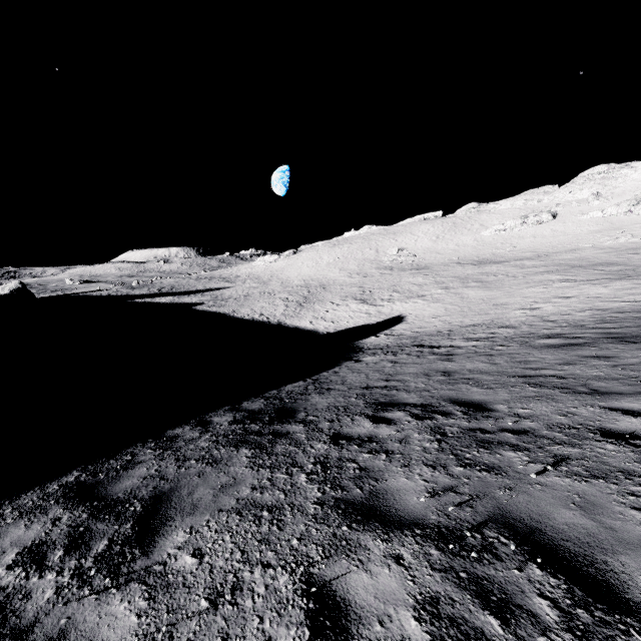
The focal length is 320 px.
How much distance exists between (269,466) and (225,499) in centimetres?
95

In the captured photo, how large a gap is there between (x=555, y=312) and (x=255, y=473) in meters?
22.2

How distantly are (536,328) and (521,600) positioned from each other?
58.1 feet

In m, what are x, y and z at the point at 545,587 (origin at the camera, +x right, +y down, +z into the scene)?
(1.70, 2.02, 2.43)

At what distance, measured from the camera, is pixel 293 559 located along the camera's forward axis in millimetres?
2955

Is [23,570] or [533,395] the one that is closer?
[23,570]

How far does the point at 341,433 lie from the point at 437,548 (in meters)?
3.16

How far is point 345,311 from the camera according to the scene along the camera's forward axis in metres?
38.9

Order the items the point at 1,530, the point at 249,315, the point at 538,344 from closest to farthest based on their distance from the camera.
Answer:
the point at 1,530
the point at 538,344
the point at 249,315

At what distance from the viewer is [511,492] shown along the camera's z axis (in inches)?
141

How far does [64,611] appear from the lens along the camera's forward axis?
8.91 ft

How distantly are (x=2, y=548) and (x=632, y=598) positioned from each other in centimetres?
593

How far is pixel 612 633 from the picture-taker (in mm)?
2086

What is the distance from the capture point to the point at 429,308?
3306 centimetres

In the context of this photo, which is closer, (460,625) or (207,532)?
(460,625)

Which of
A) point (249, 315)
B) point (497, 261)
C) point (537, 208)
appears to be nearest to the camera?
point (249, 315)

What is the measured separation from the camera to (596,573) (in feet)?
8.12

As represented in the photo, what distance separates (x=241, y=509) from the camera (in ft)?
12.5

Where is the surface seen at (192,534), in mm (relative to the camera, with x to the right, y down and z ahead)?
(-1374, 2300, 3447)

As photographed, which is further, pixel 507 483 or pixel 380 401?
pixel 380 401

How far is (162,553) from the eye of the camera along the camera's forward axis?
3.23m

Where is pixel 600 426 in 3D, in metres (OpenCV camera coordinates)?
(4.33, 1.64, 4.96)

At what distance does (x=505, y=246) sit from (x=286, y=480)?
216 feet
